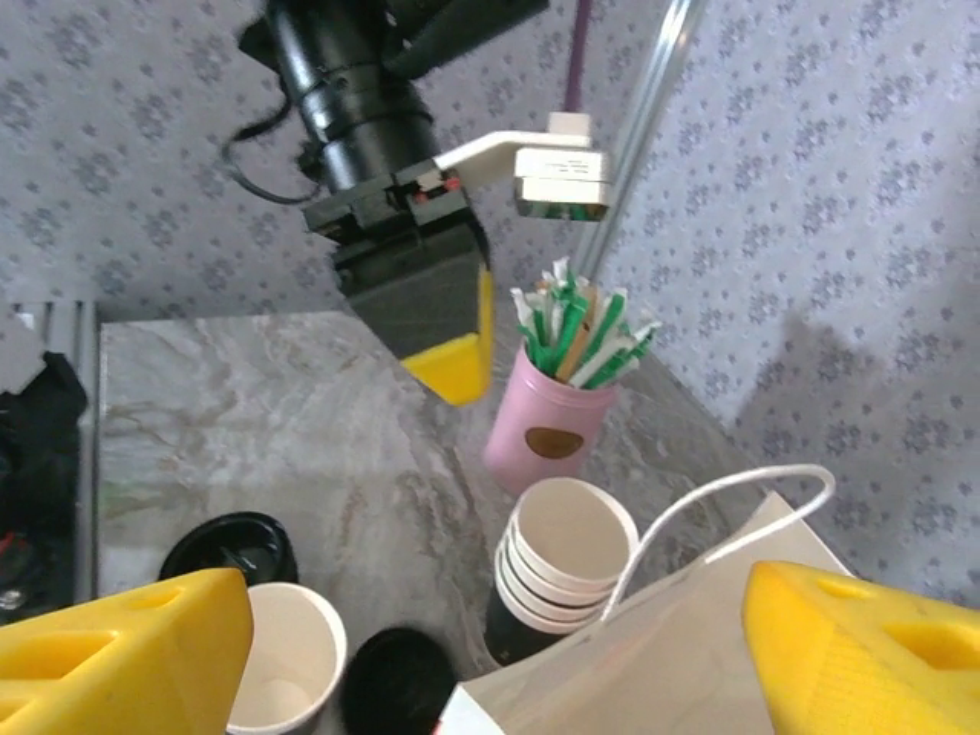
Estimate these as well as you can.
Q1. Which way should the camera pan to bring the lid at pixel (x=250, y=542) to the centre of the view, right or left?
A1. left

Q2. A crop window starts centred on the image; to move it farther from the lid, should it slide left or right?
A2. right

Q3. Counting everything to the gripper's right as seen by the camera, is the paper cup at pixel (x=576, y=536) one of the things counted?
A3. yes

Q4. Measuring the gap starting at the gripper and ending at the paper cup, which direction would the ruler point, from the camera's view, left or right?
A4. right

